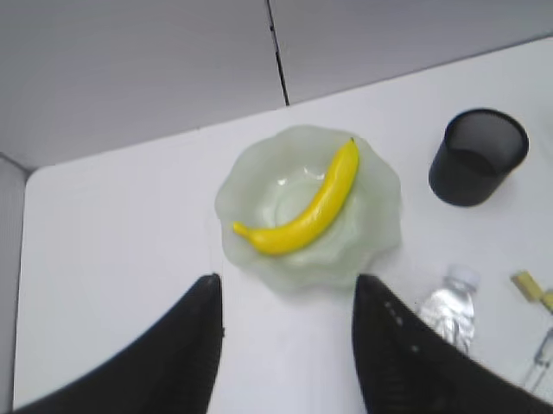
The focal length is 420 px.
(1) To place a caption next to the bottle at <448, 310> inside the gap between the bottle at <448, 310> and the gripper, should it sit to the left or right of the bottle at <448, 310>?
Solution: left
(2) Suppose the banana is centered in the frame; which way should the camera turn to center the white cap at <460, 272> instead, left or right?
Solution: right
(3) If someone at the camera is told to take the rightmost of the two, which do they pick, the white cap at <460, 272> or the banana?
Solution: the white cap
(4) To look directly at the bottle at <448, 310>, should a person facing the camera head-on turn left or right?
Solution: left
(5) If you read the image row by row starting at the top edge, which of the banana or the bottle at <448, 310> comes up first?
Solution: the banana
